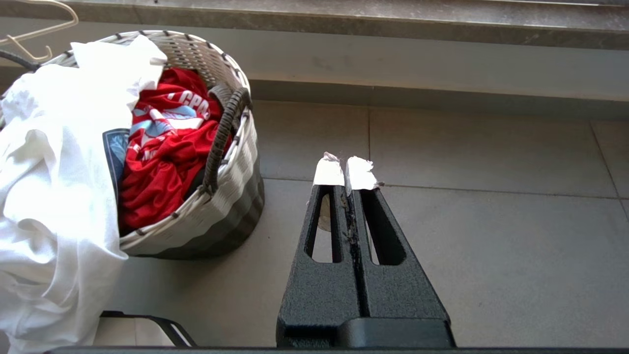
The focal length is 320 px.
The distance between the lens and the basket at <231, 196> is 19.1in.
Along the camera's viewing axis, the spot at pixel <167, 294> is 26.8in out.
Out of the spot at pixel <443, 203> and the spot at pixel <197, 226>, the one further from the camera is the spot at pixel <443, 203>.
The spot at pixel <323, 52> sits 30.7in from the camera.
